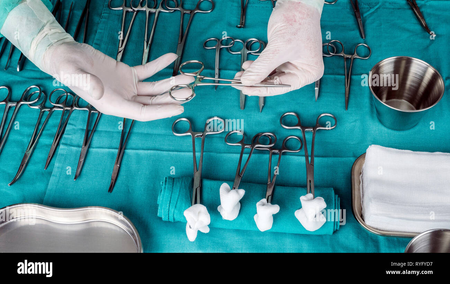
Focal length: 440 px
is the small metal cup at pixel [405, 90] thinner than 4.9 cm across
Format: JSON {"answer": false}
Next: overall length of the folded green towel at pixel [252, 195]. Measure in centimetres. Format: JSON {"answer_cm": 22.3}
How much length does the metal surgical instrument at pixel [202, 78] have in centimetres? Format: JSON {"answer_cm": 15.7}
